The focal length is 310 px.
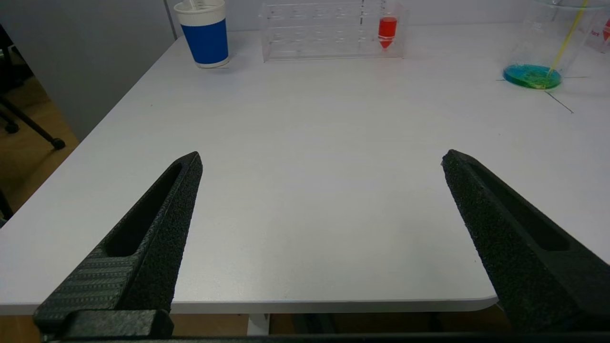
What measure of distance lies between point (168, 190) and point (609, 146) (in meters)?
0.429

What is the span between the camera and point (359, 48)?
0.535 m

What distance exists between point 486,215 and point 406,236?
6.43 inches

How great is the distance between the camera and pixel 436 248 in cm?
24.0

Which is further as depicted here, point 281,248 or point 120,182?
point 120,182

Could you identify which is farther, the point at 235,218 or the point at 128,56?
the point at 128,56

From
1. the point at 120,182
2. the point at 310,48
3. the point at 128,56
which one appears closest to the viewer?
the point at 120,182

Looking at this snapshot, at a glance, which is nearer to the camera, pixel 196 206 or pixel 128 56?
pixel 196 206

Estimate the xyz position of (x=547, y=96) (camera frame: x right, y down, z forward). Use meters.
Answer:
(0.327, -0.097, 0.404)

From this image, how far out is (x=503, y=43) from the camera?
55.7cm

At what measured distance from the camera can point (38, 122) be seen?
2105 millimetres

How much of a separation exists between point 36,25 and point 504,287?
1047mm

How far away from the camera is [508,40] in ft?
1.866

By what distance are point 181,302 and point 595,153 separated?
16.33 inches

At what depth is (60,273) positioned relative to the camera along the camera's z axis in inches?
9.46

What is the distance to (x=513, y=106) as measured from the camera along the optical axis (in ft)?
1.277

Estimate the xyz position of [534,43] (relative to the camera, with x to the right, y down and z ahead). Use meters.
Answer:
(0.303, -0.164, 0.396)

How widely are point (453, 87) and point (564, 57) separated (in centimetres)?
13.3

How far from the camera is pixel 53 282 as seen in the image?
0.234 metres

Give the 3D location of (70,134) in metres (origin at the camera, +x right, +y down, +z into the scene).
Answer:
(-1.503, -0.225, 1.980)

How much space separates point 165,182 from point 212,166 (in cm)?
23.2

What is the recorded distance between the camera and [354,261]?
0.236m

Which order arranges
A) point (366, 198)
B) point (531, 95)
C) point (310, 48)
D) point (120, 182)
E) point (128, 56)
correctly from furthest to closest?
point (128, 56) → point (310, 48) → point (531, 95) → point (120, 182) → point (366, 198)
